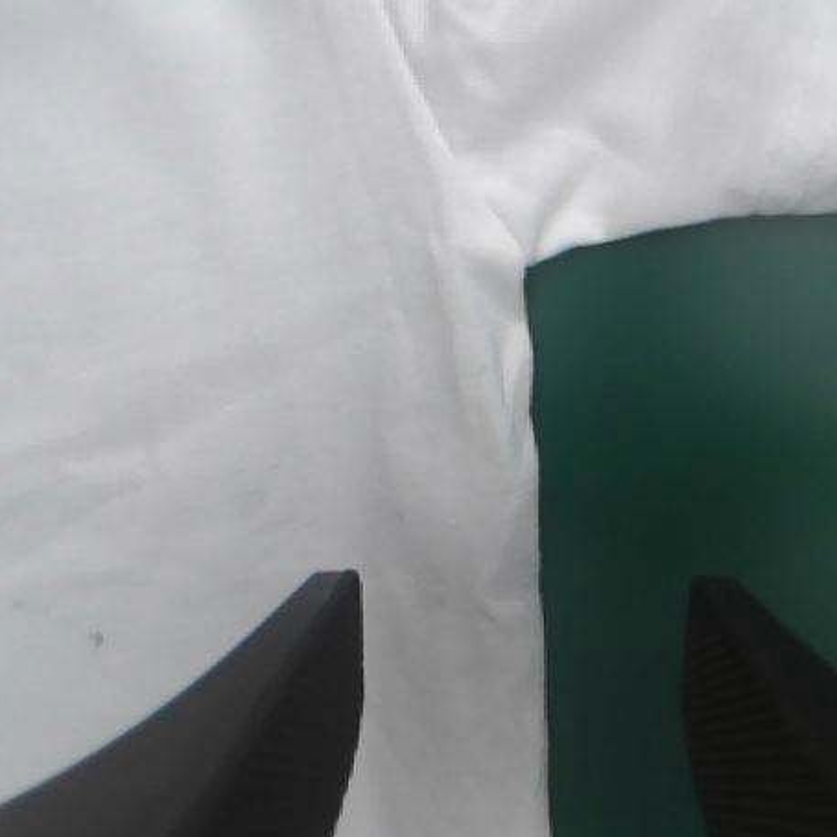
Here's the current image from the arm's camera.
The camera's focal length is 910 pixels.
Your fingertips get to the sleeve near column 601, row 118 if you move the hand 13 mm right, 64 mm up and 51 mm forward.
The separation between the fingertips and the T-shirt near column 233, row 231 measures 86 mm.
